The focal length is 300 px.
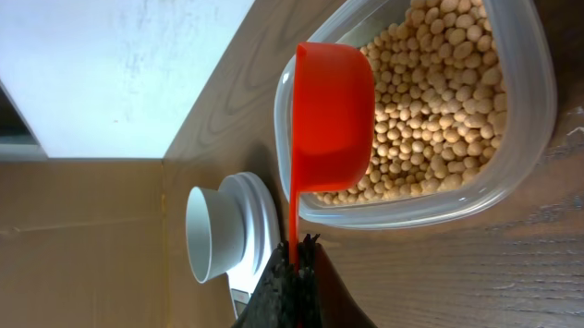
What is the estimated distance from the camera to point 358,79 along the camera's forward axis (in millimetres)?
106

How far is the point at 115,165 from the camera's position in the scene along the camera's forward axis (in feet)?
3.445

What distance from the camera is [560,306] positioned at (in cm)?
14.5

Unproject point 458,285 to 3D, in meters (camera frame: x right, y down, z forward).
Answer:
(0.103, 0.076, 0.185)

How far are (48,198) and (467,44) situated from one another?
1176 mm

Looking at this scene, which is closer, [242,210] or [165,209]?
[242,210]

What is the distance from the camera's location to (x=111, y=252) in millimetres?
984

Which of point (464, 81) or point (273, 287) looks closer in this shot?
point (273, 287)

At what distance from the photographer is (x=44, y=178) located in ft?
3.080

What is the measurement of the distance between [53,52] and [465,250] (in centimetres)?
63.0

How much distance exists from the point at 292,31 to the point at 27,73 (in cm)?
51.3

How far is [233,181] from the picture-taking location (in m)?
0.396

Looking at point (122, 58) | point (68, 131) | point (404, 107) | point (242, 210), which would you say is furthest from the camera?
point (68, 131)

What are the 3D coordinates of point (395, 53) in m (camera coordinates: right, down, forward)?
(0.057, -0.061, 0.163)

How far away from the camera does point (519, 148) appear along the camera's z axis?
10.0 centimetres

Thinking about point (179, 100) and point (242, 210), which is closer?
point (242, 210)

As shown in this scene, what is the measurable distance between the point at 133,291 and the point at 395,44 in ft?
3.678

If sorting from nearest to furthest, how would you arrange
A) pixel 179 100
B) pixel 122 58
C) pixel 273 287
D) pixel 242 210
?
1. pixel 273 287
2. pixel 242 210
3. pixel 122 58
4. pixel 179 100

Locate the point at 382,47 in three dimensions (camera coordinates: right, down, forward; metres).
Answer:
(0.051, -0.066, 0.170)

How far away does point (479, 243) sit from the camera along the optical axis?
0.175 meters

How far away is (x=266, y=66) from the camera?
0.400 m

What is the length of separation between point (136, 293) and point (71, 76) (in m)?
0.745

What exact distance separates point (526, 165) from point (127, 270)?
1.149 metres
